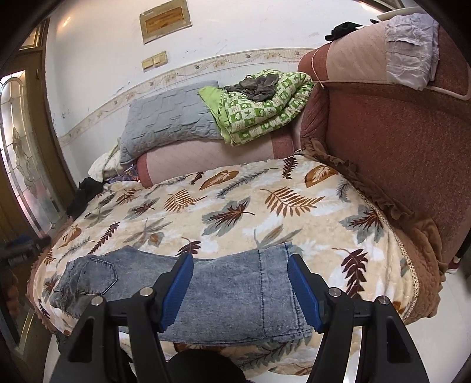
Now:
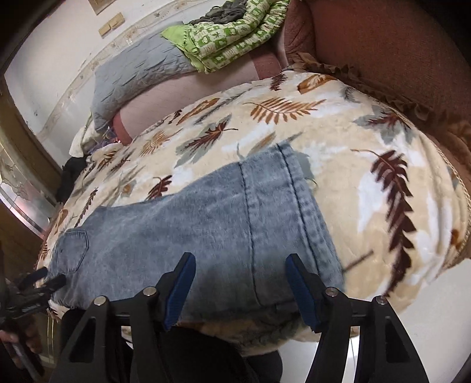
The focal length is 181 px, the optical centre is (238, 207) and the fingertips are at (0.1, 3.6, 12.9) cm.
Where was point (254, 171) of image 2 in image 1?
[268, 260]
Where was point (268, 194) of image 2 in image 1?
[275, 276]
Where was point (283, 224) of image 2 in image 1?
[282, 295]
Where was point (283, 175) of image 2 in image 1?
[285, 265]
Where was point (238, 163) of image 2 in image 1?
[257, 251]
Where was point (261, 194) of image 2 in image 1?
[270, 275]
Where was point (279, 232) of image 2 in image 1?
[279, 299]
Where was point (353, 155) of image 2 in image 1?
[332, 253]
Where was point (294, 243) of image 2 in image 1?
[287, 306]
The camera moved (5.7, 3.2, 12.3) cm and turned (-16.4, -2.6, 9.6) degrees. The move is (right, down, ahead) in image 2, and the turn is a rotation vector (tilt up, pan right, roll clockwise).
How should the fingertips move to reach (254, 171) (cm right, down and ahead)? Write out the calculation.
Match in image 1: (268, 260)
Lens distortion: too large to triangulate
Depth by eye ≈ 20.6 cm
Right of the camera = (x - centre x) · depth / focal length = (254 - 238) · 20.6 / 181 = 1.8 cm
Down from the camera = (y - centre y) · depth / focal length = (171 - 207) · 20.6 / 181 = -4.1 cm
Offset = (right, down, depth) - fingertips = (1.8, -4.1, 20.6) - (0.1, 3.6, 12.9) = (1.7, -7.7, 7.7) cm
Would closing now pinch that exact spot? no
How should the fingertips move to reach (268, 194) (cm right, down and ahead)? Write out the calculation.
Match in image 1: (275, 276)
Lens distortion: too large to triangulate
Depth by eye ≈ 18.5 cm
Right of the camera = (x - centre x) · depth / focal length = (268 - 238) · 18.5 / 181 = 3.1 cm
Down from the camera = (y - centre y) · depth / focal length = (194 - 207) · 18.5 / 181 = -1.3 cm
Offset = (right, down, depth) - fingertips = (3.1, -1.3, 18.5) - (0.1, 3.6, 12.9) = (3.0, -4.9, 5.6) cm
Would closing now pinch that exact spot? no
